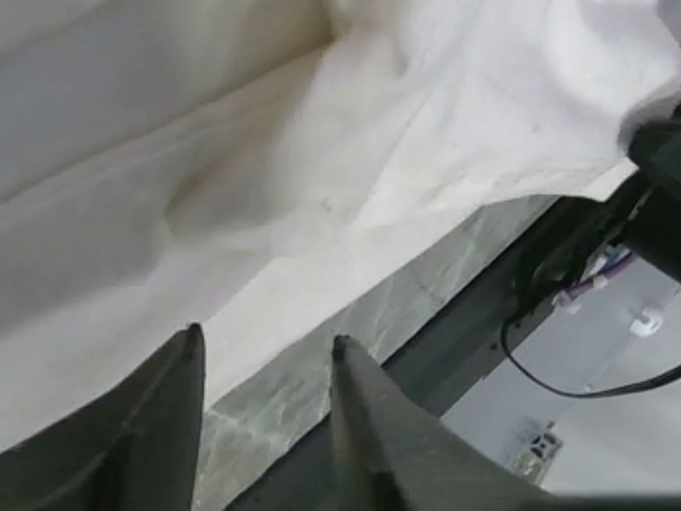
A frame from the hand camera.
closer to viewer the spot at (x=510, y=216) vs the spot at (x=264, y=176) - The spot at (x=264, y=176)
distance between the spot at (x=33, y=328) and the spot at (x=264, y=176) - 57 mm
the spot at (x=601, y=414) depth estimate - 1096 mm
